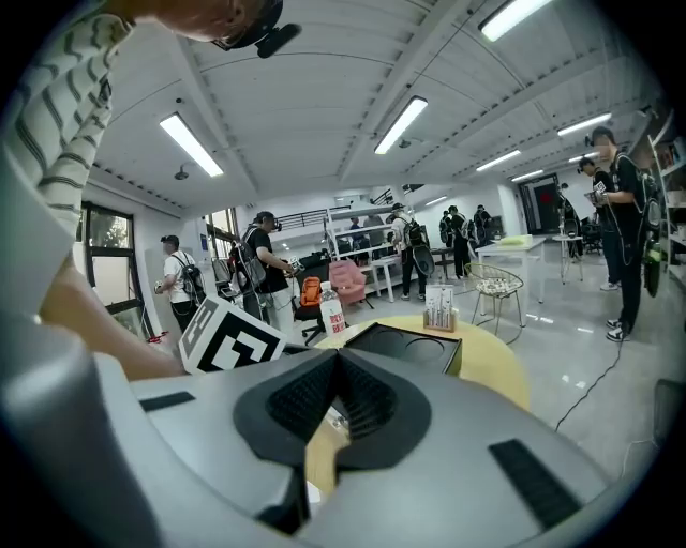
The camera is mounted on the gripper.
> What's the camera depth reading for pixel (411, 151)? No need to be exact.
~2.9 m
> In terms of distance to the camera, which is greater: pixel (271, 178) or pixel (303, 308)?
pixel (271, 178)
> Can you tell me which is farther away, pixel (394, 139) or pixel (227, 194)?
pixel (227, 194)
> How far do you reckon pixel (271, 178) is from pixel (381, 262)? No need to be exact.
~2.9 m
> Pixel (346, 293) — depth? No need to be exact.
~2.7 m
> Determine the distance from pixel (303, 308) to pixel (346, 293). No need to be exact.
~0.9 m
